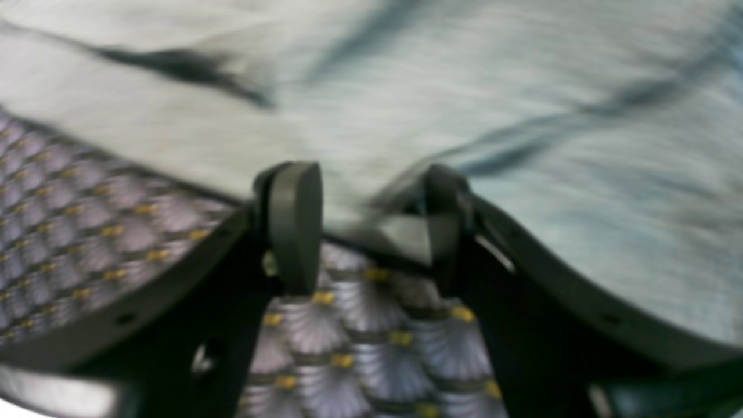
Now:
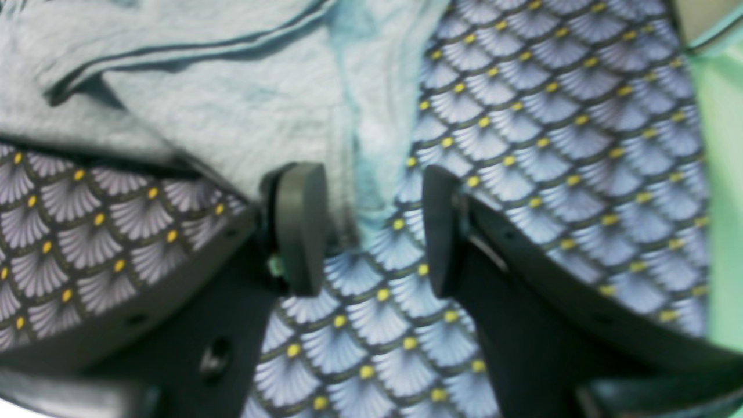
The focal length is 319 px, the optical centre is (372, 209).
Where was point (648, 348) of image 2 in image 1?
on the gripper
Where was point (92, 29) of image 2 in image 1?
[374, 104]
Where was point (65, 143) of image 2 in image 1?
[346, 242]
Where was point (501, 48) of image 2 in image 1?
out of view
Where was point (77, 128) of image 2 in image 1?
[360, 225]
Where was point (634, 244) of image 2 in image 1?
out of view
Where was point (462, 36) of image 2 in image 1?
out of view
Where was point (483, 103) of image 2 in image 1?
out of view
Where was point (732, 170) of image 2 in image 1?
out of view
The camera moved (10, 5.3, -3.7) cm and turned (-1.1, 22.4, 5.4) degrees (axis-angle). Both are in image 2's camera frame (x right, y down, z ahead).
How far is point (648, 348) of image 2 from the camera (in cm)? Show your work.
Match in image 1: it moves with the camera, so can't triangulate
Depth ≈ 4.7 cm
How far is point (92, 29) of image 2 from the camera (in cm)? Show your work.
Match in image 1: (374, 104)
Lens distortion: small
Corrected for the turn = (374, 104) rotated by (1.1, -22.4, -5.4) degrees = (231, 94)
Shift in x = 231 − 92 = 139 px
Pixels from centre = 231 − 372 = -141 px
Depth = (focal length × move right − pixels from centre × move ahead) ÷ shift = (319 × 10 − (-141) × (-3.7)) ÷ 139 = (3190 − 521.7) ÷ 139 = 2668.3 ÷ 139 = 19.2 cm
